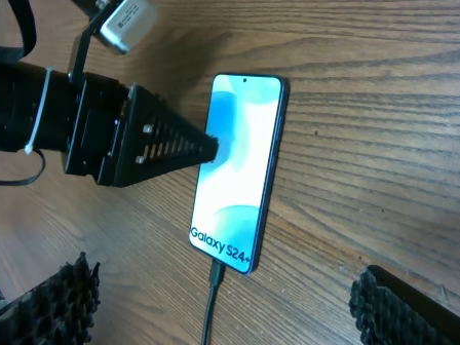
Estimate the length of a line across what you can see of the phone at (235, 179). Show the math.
True span ≈ 15.5 cm
Edges: (222, 261), (252, 75)
Span in the image = sqrt((252 - 222)^2 + (261 - 75)^2) = 188 px
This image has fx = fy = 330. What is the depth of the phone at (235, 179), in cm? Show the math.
Distance from the camera = focal length * true span / span in the image = 330 * 15.5 / 188 = 27.2 cm
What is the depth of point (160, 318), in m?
0.34
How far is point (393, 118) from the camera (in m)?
0.20
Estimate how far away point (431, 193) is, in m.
0.19
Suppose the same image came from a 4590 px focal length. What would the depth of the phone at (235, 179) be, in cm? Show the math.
Distance from the camera = focal length * true span / span in the image = 4590 * 15.5 / 188 = 378.4 cm
